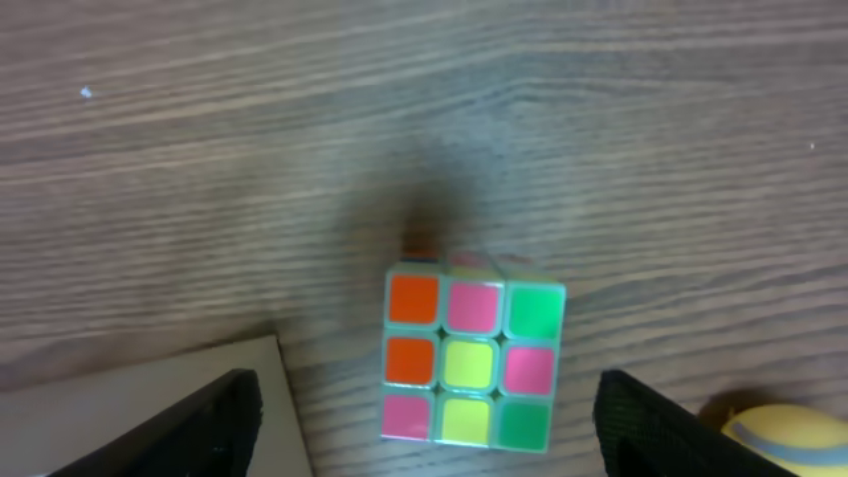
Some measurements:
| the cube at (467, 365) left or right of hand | Right |
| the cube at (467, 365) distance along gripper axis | 34 millimeters |
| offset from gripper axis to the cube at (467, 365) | Right: 15 millimeters, then down: 22 millimeters |
